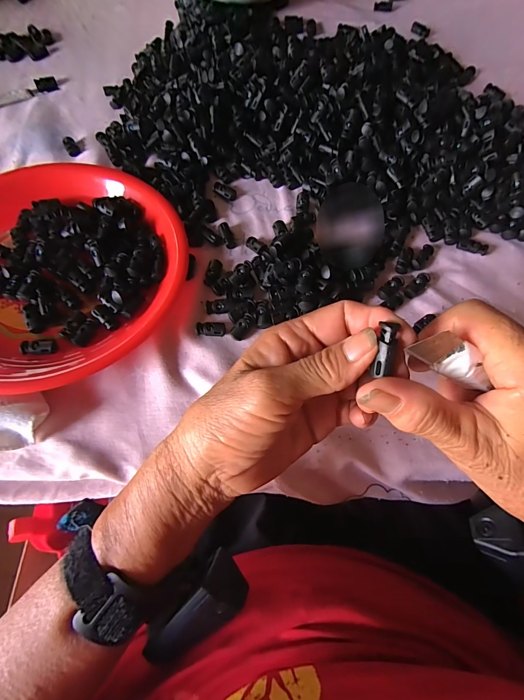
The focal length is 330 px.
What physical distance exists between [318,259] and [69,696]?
34.5cm

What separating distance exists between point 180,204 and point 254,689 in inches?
15.44

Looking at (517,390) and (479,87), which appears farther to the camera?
(479,87)

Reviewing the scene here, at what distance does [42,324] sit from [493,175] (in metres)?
0.46

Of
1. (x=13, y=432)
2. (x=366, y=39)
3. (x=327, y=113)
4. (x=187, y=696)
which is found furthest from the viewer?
(x=366, y=39)

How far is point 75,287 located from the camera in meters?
0.31

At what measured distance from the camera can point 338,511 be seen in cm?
31.0

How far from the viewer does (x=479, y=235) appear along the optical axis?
1.114 ft

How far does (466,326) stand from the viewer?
0.508 feet

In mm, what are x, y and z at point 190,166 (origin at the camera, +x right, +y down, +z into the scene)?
(-81, -207, 371)

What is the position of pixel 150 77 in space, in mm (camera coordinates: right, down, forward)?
(-146, -355, 429)

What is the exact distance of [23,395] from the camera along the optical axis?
273 millimetres

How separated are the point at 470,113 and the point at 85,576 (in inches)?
20.57

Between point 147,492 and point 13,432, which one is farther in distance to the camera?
point 13,432

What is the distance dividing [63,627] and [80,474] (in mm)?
120

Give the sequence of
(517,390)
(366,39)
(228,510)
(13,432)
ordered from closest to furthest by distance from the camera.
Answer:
(517,390) < (13,432) < (228,510) < (366,39)

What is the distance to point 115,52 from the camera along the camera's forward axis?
0.48m

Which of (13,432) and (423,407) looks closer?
(423,407)

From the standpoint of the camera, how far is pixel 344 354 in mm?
162

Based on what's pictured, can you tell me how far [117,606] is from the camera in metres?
0.17

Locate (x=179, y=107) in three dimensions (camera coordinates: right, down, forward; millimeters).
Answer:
(-95, -280, 379)

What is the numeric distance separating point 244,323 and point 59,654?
243 mm

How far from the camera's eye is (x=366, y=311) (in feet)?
0.57
